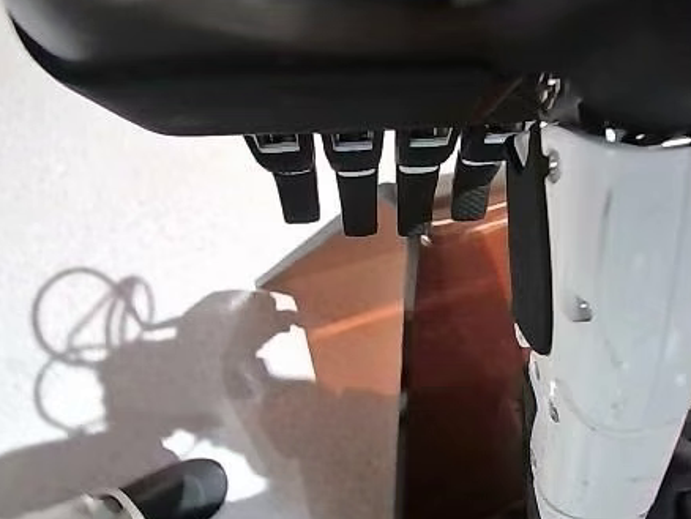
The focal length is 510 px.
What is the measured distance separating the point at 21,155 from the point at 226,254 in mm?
221

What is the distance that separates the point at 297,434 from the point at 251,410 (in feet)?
0.17

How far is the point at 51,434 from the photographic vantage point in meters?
0.47

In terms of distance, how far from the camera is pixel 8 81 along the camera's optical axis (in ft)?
1.85

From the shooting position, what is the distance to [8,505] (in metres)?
0.44

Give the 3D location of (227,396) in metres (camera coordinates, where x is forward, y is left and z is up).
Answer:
(0.520, 0.117, -0.138)

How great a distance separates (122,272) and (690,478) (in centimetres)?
50.7

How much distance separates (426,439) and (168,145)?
455 millimetres

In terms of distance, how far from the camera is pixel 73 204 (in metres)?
0.54

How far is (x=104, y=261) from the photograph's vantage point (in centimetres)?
53.1

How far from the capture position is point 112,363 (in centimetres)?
50.0

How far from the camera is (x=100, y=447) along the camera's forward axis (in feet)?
1.55

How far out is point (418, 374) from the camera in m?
0.27

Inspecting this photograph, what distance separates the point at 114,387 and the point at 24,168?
240mm

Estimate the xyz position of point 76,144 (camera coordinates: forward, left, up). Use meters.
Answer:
(0.565, 0.283, 0.121)

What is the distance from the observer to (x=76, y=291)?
20.19 inches

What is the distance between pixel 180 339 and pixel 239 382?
72 mm

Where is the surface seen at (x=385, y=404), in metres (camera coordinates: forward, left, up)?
(0.561, -0.045, -0.161)
